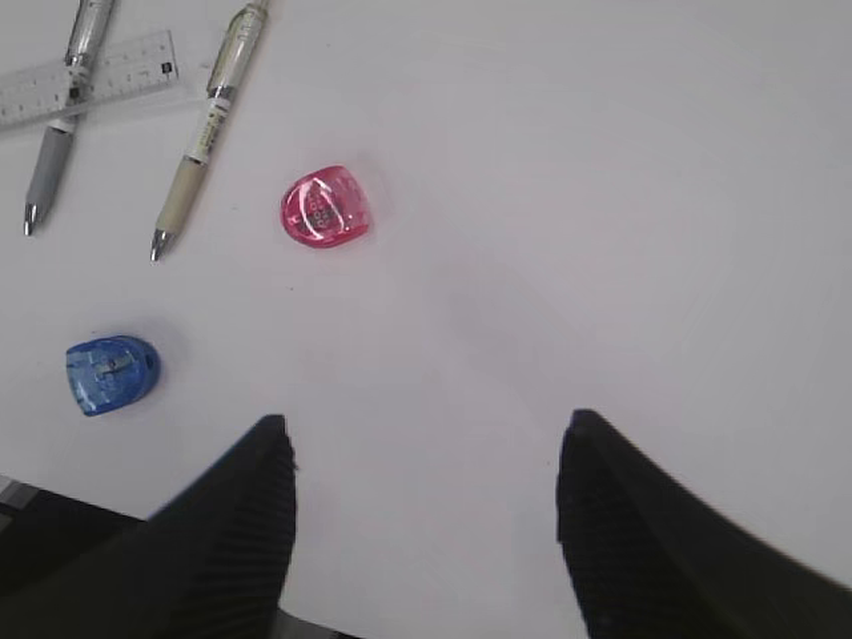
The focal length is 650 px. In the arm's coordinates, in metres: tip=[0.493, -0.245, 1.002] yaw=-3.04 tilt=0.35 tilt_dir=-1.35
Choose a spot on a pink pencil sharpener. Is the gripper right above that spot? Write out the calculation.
Pink pencil sharpener: at (324, 209)
Spot straight below the gripper: (432, 310)
Error right in the picture ≈ -0.053 m
Error up in the picture ≈ 0.052 m
Picture right, in the arm's axes = (cos(yaw), sin(yaw)) = (cos(-3.04), sin(-3.04)) = (-0.995, -0.101)
Picture up, in the arm's axes = (-sin(yaw), cos(yaw)) = (0.101, -0.995)
Move = error right × picture right + error up × picture up = -0.053 × (-0.995, -0.101) + 0.052 × (0.101, -0.995) = (0.058, -0.046) m
Target = tip + move = (0.493, -0.245) + (0.058, -0.046) = (0.551, -0.291) m
Length of the move = √(0.058² + (-0.046)²) = 0.074 m
Lined up (within 0.02 m)? 0.074 ≥ 0.02, so no
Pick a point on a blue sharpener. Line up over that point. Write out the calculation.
Blue sharpener: at (113, 372)
Spot straight below the gripper: (432, 310)
Error right in the picture ≈ -0.156 m
Error up in the picture ≈ -0.028 m
Picture right, in the arm's axes = (cos(yaw), sin(yaw)) = (cos(-3.04), sin(-3.04)) = (-0.995, -0.101)
Picture up, in the arm's axes = (-sin(yaw), cos(yaw)) = (0.101, -0.995)
Move = error right × picture right + error up × picture up = -0.156 × (-0.995, -0.101) + (-0.028) × (0.101, -0.995) = (0.152, 0.044) m
Target = tip + move = (0.493, -0.245) + (0.152, 0.044) = (0.645, -0.201) m
Length of the move = √(0.152² + 0.044²) = 0.158 m
Lined up already (within 0.02 m)? 0.158 ≥ 0.02, so no
